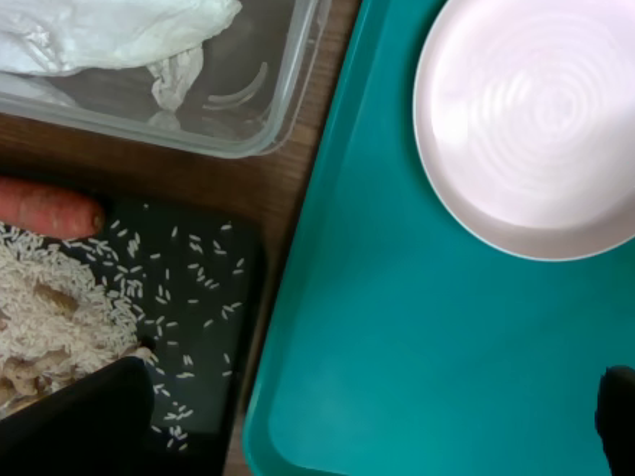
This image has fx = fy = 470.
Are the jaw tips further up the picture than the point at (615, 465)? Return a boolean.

true

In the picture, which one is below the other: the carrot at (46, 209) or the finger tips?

the finger tips

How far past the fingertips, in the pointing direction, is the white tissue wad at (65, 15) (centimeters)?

16.7 cm

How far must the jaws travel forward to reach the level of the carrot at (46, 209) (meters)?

0.150 m

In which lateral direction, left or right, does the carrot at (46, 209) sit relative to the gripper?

left

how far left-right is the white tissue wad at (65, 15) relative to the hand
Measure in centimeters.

14.6 cm left

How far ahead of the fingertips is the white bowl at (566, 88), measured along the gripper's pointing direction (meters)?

0.223 m

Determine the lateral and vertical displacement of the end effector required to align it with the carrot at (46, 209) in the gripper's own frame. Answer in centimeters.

17.3 cm left, 3.2 cm down

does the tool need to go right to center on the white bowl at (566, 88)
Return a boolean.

true

